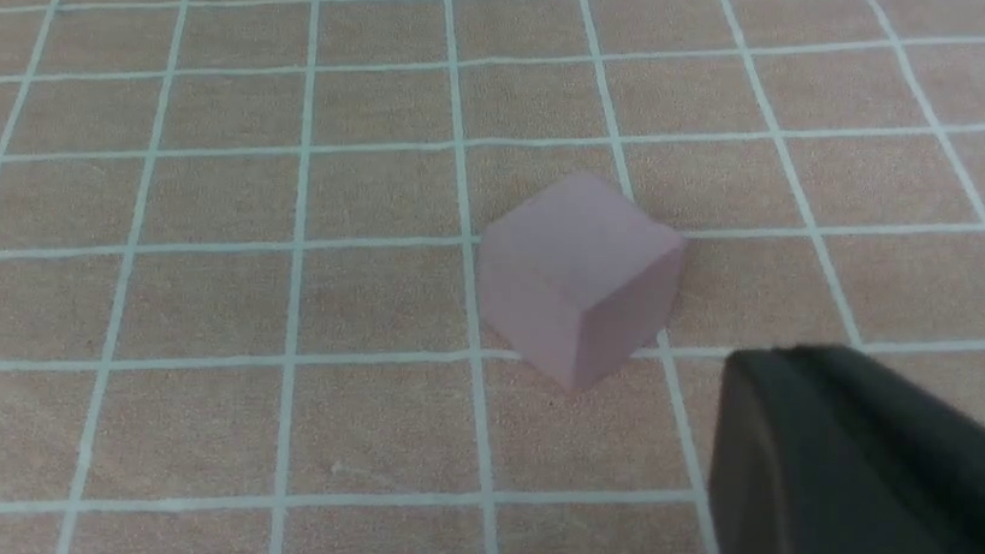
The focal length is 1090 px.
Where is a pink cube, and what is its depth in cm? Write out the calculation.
Position in the image: (575, 254)
Edge pixels: (519, 353), (629, 201)
Apparent size = sqrt((629 - 519)^2 + (353 - 201)^2) = 188 px
Physical size: about 4.7 cm
Distance = focal length * physical size / apparent size = 1090 * 4.7 / 188 = 27.2 cm
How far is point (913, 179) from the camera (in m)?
0.32
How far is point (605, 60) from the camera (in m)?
0.36
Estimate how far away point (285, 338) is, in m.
0.29
